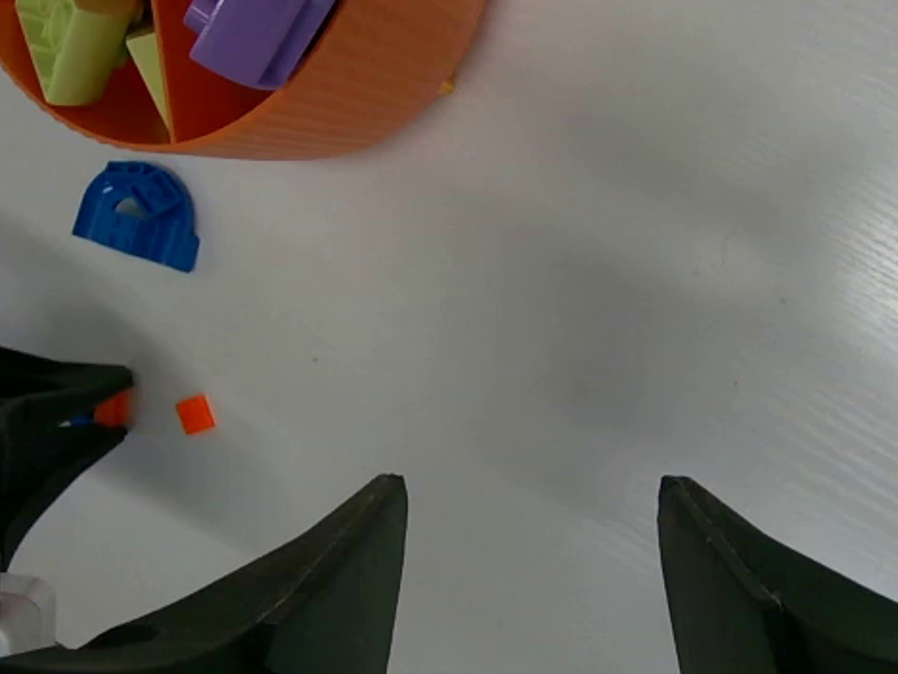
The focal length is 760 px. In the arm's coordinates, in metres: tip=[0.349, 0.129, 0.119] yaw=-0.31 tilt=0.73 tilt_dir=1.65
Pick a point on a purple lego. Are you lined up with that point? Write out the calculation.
Purple lego: pixel (255, 23)
Where the gripper would land if it went straight down: (653, 375)
Offset right in the picture ≈ -0.068 m
Offset up in the picture ≈ 0.096 m
Picture right, in the arm's axes = (cos(yaw), sin(yaw)) = (cos(-0.31), sin(-0.31)) = (0.952, -0.305)
Picture up, in the arm's axes = (-sin(yaw), cos(yaw)) = (0.305, 0.952)
Move = offset right × picture right + offset up × picture up = -0.068 × (0.952, -0.305) + 0.096 × (0.305, 0.952) = (-0.035, 0.112) m
New position = tip + move = (0.349, 0.129) + (-0.035, 0.112) = (0.314, 0.241) m
Distance to move = √((-0.035)² + 0.112²) = 0.117 m
Lined up (within 0.02 m)? 0.117 ≥ 0.02, so no
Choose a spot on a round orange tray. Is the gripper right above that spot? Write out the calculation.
Round orange tray: pixel (397, 39)
Where the gripper would land if it went straight down: (653, 375)
Offset right in the picture ≈ -0.060 m
Offset up in the picture ≈ 0.103 m
Picture right, in the arm's axes = (cos(yaw), sin(yaw)) = (cos(-0.31), sin(-0.31)) = (0.952, -0.305)
Picture up, in the arm's axes = (-sin(yaw), cos(yaw)) = (0.305, 0.952)
Move = offset right × picture right + offset up × picture up = -0.060 × (0.952, -0.305) + 0.103 × (0.305, 0.952) = (-0.026, 0.116) m
New position = tip + move = (0.349, 0.129) + (-0.026, 0.116) = (0.323, 0.245) m
Distance to move = √((-0.026)² + 0.116²) = 0.119 m
Lined up (within 0.02 m)? 0.119 ≥ 0.02, so no
